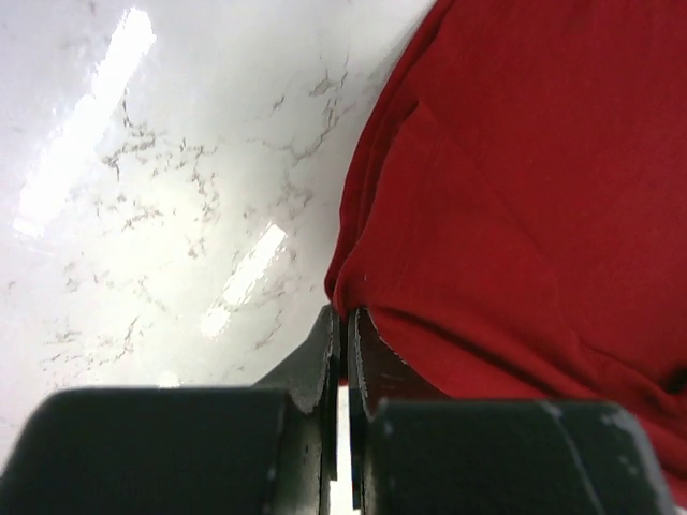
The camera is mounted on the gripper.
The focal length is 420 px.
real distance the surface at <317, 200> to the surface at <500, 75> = 12.1 centimetres.
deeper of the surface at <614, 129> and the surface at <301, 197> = The surface at <614, 129>.
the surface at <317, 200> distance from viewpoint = 22.0 centimetres.
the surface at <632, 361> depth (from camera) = 35.6 centimetres.
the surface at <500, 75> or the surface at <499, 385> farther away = The surface at <499, 385>.
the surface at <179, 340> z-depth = 23.2 centimetres.
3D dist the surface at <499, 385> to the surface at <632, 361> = 15.9 centimetres.
